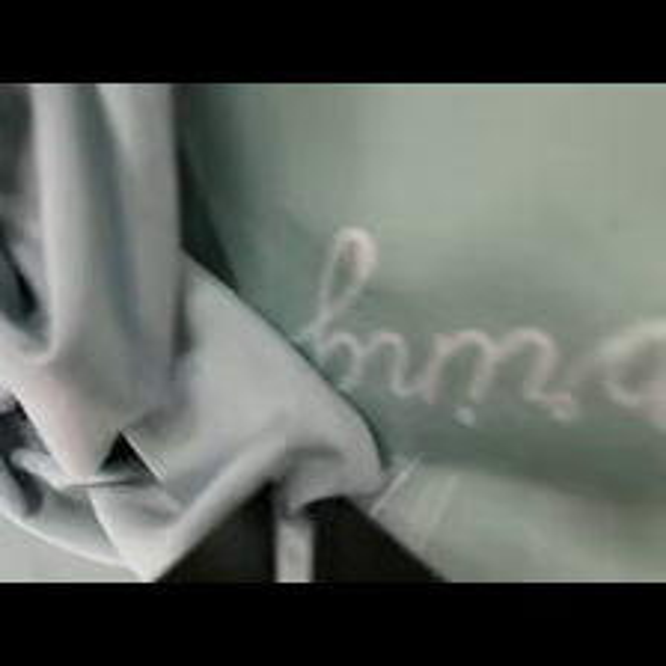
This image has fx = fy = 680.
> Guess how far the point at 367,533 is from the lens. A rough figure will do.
Roughly 15 cm.
